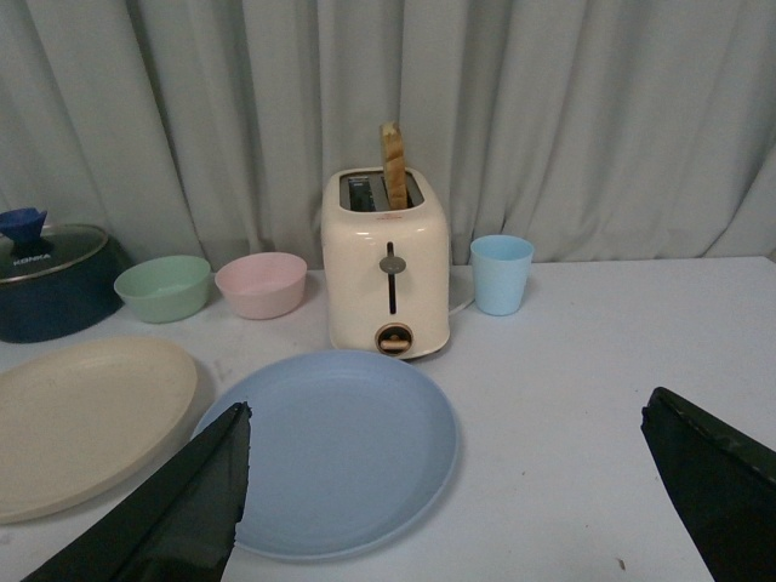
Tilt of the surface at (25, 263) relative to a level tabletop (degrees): 2°
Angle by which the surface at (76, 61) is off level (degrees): 86°
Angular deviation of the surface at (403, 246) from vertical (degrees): 20°
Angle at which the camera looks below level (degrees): 30°
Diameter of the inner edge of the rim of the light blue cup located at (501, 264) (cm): 8.3 cm
